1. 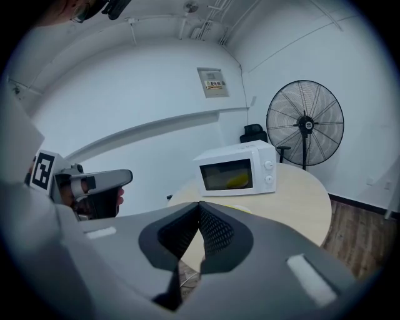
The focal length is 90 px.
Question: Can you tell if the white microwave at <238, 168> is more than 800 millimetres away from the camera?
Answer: no

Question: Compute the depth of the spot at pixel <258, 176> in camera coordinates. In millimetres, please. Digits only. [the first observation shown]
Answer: 409

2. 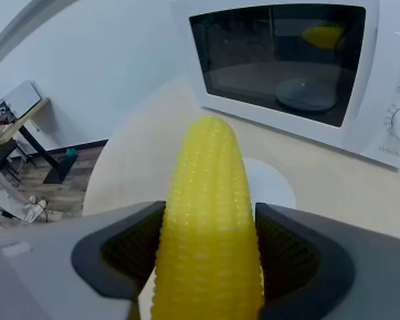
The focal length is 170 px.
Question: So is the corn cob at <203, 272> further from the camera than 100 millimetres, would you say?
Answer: no

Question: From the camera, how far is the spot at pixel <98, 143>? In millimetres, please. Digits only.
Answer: 1760

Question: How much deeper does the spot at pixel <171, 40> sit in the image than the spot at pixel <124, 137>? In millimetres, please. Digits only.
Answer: 530

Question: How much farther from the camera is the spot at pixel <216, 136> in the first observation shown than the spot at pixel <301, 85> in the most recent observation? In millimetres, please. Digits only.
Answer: 1296

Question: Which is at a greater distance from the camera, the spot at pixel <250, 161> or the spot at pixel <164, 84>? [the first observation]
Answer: spot at pixel <164, 84>

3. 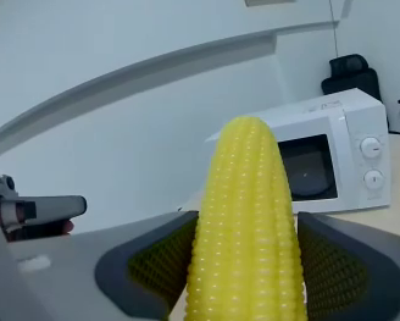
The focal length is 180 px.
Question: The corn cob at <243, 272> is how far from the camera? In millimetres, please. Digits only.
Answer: 73

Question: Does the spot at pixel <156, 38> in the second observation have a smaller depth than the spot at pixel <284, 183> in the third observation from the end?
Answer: no

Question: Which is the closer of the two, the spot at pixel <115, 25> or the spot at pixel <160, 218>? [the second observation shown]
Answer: spot at pixel <160, 218>

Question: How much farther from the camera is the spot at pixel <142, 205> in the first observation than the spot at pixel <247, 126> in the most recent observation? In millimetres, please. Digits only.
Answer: 1122

